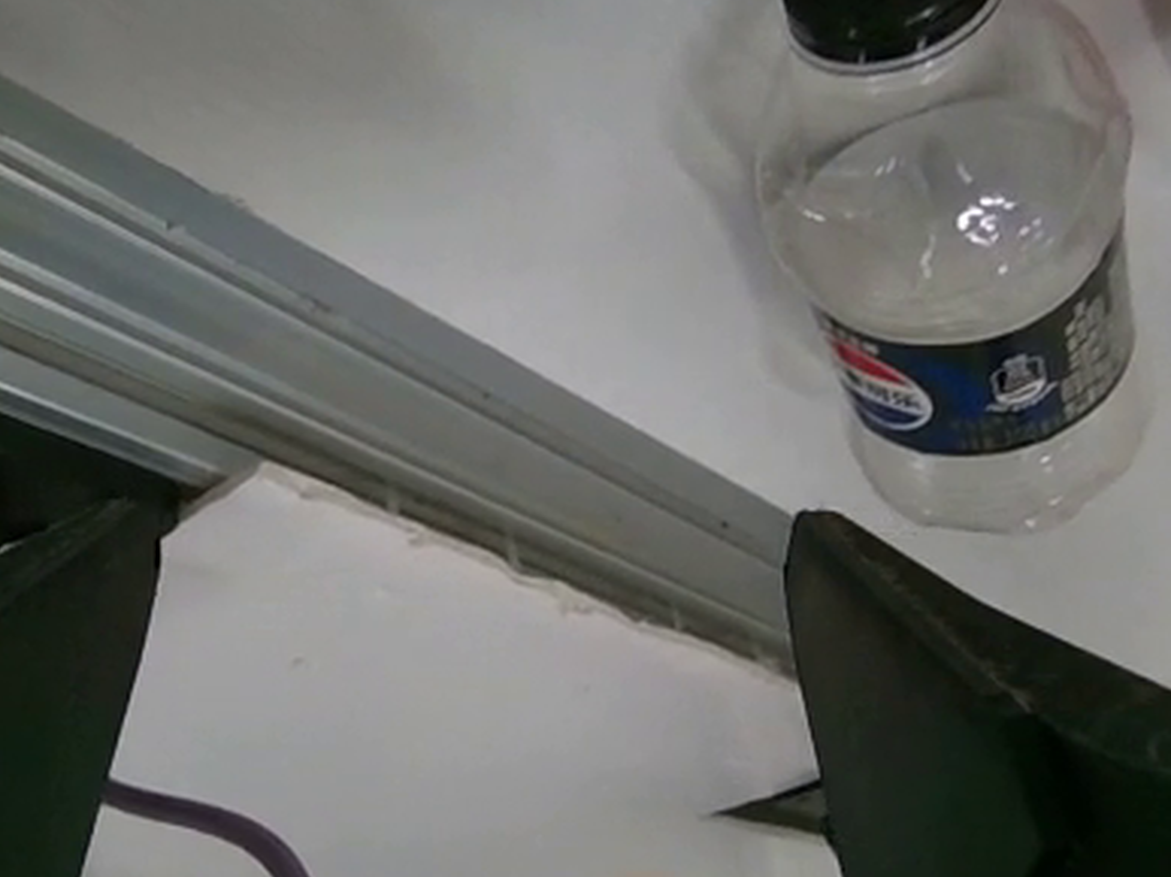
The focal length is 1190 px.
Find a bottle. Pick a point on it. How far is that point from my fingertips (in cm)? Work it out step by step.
Where the fingertips would meet: pixel (463, 532), depth ≈ 14.9 cm
Bottle: pixel (942, 161), depth ≈ 17.9 cm
Forward = object depth − fingertip depth = 17.9 − 14.9 = 3.0 cm
Right of the fingertips ≈ 7.1 cm
Down from the fingertips ≈ -5.2 cm
Distance = √(forward² + right² + down²) = √(3.0² + 7.1² + (-5.2)²) = 9.3 cm
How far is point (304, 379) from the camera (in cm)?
29.6
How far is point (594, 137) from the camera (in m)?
0.225
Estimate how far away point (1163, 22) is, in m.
0.219
